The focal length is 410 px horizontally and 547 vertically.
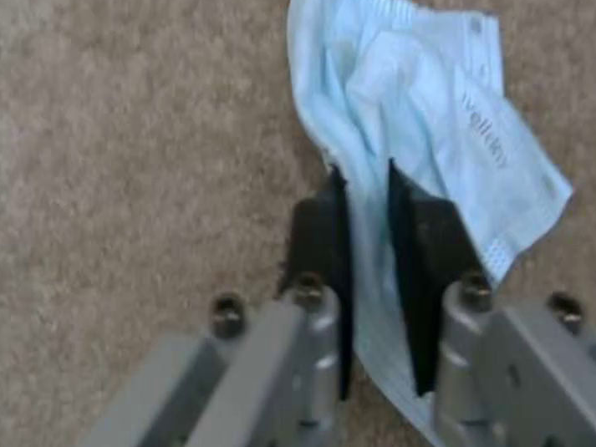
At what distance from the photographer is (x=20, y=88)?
0.157 metres

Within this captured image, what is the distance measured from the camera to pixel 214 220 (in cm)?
14.1

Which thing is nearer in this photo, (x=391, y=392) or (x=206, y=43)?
(x=391, y=392)

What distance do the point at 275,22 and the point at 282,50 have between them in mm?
11

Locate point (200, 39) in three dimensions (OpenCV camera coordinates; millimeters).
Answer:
(-38, -54, 160)

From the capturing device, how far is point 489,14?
158 millimetres

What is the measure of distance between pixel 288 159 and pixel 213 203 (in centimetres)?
2.8

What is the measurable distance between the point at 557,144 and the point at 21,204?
0.626 feet

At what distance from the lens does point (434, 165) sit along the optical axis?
13.1cm

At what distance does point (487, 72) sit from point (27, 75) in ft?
0.557

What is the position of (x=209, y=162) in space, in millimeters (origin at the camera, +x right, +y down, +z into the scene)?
(-31, -16, 146)

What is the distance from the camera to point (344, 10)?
0.470 ft

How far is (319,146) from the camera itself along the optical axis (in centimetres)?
13.6

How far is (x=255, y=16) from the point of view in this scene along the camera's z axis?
0.162 meters

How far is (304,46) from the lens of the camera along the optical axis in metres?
0.140

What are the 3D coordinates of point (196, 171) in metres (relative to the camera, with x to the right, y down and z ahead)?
(-0.035, -0.014, 0.146)

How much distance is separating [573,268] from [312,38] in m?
0.107

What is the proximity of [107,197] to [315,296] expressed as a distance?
3.64 inches

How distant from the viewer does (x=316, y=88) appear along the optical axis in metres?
0.138
